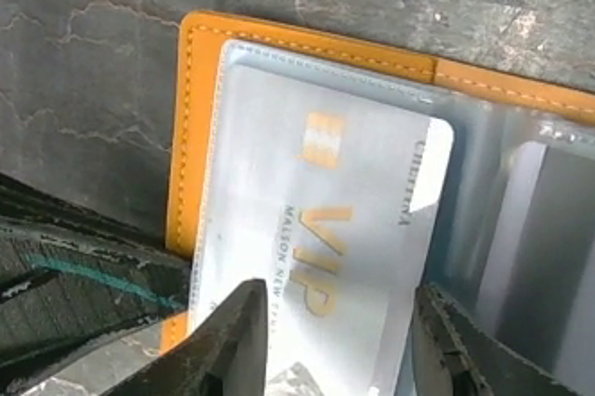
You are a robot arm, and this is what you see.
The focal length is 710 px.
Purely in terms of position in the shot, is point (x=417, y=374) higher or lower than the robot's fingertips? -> lower
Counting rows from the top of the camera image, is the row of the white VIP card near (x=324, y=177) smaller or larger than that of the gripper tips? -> smaller
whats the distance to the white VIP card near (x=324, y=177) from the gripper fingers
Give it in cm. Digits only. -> 2.6
